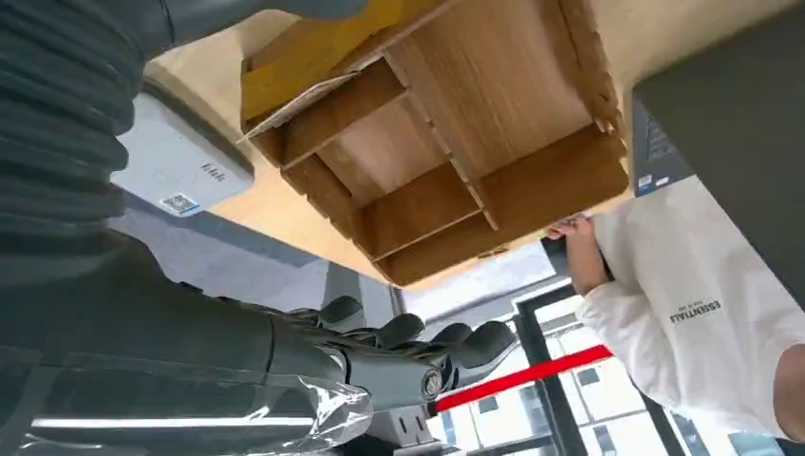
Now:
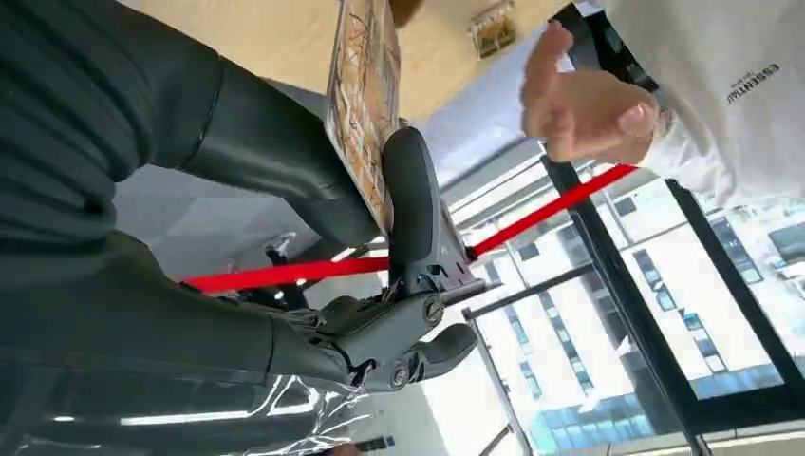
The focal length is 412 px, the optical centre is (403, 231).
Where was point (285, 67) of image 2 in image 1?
[318, 242]
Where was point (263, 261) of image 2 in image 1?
hidden
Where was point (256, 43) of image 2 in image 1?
[303, 226]
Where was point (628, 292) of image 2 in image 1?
out of view
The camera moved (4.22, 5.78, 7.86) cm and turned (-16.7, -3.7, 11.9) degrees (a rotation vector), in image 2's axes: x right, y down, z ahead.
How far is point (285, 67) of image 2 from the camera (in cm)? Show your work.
Match in image 1: (318, 242)
Lens distortion: small
Without the rotation = (318, 242) rotated by (16.7, 3.7, -11.9) degrees = (335, 136)
Disparity in y = 136 - 67 = 69 px
Pixels from centre = 136 - 231 = -95 px
Depth = (focal length * move down - pixels from centre * move ahead) / disparity = (412 * 5.78 - (-95) * 7.86) / 69 = (2381.36 - (-746.7)) / 69 = 3128.06 / 69 = 45.3 cm
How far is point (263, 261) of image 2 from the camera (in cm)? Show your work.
Match in image 1: hidden, so can't triangulate
Depth ~ 358.7 cm
